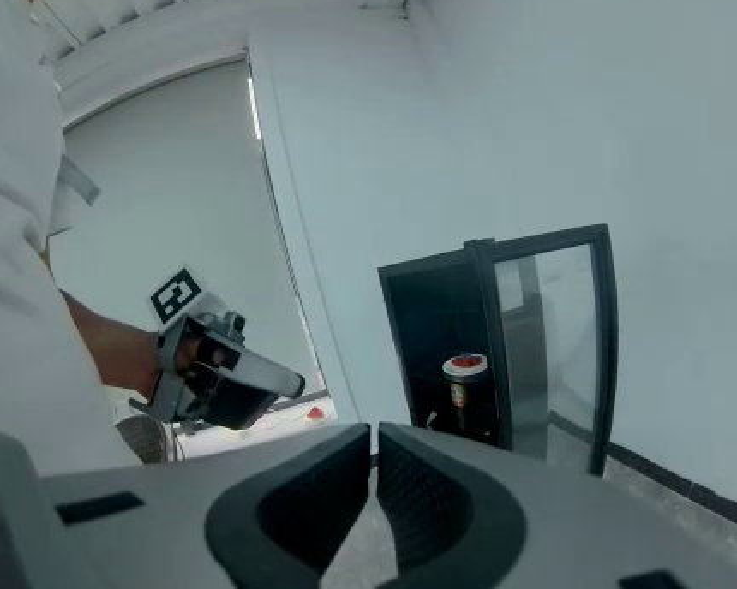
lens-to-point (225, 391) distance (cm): 25
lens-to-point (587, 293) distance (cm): 55
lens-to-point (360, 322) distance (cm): 124
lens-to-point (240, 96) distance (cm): 121
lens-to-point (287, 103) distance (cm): 115
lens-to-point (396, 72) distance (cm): 122
